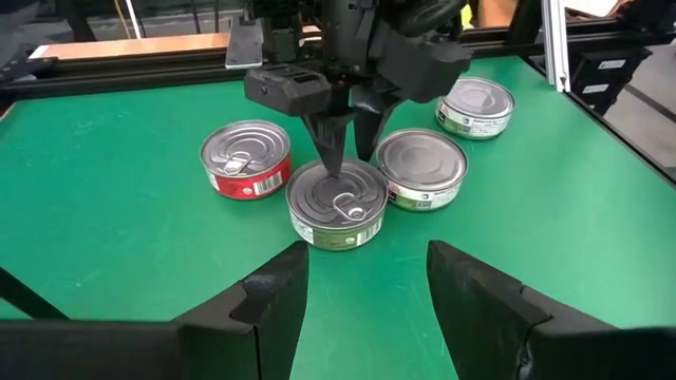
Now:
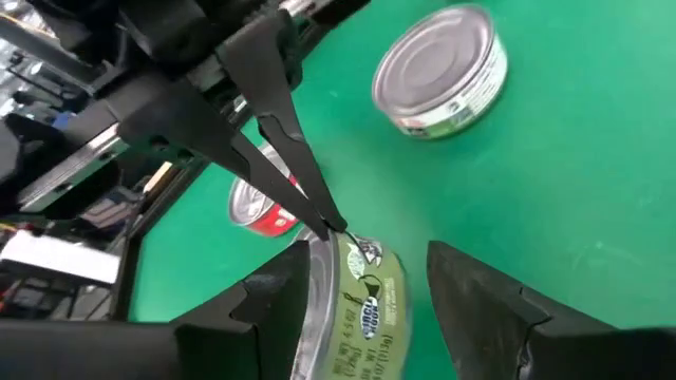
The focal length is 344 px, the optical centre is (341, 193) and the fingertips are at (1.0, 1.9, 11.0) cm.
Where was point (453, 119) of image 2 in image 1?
[418, 203]
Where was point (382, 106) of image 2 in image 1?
[380, 162]
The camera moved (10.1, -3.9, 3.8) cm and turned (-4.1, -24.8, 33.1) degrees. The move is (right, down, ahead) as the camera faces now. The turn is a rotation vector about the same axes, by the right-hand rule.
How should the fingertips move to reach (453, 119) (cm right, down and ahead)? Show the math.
Match in image 1: (418, 203)
Lens distortion: small
Without the rotation = (418, 203) rotated by (4.1, 24.8, -33.1) degrees = (578, 76)
Parallax in x = 578 - 453 = 125 px
Pixels from centre = 578 - 341 = 237 px
Depth = (focal length × move right - pixels from centre × move ahead) / parallax = (344 × 10.1 - 237 × 3.8) / 125 = (3474.4 - 900.6) / 125 = 2573.8 / 125 = 20.6 cm
Right of the camera = (x - centre x) × depth / focal length = (453 - 341) × 20.6 / 344 = 6.7 cm
Down from the camera = (y - centre y) × depth / focal length = (119 - 193) × 20.6 / 344 = -4.4 cm
Offset = (right, down, depth) - fingertips = (6.7, -4.4, 20.6) - (1.0, 1.9, 11.0) = (5.7, -6.3, 9.6) cm
Would closing now pinch that exact spot? no
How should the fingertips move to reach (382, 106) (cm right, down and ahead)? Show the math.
Match in image 1: (380, 162)
Lens distortion: small
Without the rotation = (380, 162) rotated by (4.1, 24.8, -33.1) degrees = (505, 66)
Parallax in x = 505 - 382 = 123 px
Pixels from centre = 505 - 341 = 164 px
Depth = (focal length × move right - pixels from centre × move ahead) / parallax = (344 × 10.1 - 164 × 3.8) / 123 = (3474.4 - 623.2) / 123 = 2851.2 / 123 = 23.2 cm
Right of the camera = (x - centre x) × depth / focal length = (382 - 341) × 23.2 / 344 = 2.8 cm
Down from the camera = (y - centre y) × depth / focal length = (106 - 193) × 23.2 / 344 = -5.9 cm
Offset = (right, down, depth) - fingertips = (2.8, -5.9, 23.2) - (1.0, 1.9, 11.0) = (1.8, -7.8, 12.2) cm
Would closing now pinch that exact spot? no
